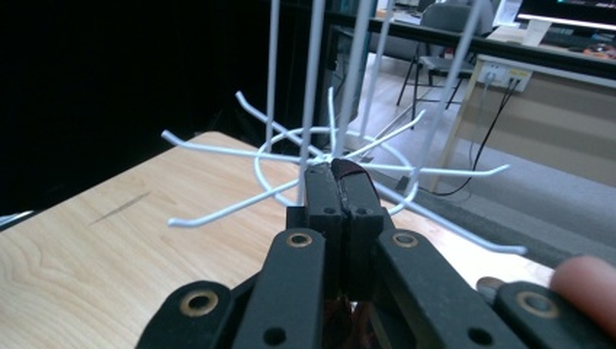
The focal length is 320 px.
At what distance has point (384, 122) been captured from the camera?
226.2cm

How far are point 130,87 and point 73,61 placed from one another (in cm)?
15.4

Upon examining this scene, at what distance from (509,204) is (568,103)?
62.2 centimetres

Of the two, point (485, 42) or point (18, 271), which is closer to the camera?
point (18, 271)

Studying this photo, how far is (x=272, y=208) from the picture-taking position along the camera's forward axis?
0.457m

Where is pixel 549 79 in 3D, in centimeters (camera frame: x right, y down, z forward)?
(88.3, -34.6, 114.1)

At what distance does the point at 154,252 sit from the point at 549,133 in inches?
56.33

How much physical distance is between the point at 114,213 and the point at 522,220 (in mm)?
1701

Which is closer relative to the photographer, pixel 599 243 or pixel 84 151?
pixel 84 151

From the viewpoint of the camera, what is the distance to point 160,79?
0.960m

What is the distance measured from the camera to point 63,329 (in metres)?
0.298

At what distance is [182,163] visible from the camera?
53.3 cm

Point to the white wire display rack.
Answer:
(320, 146)

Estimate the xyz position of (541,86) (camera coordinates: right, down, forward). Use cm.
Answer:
(86.9, -32.6, 116.5)

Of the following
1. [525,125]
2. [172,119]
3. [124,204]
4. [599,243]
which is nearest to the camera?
[124,204]

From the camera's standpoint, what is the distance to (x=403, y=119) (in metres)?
2.324

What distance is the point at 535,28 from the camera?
1.198 m

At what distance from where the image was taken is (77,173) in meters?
0.837
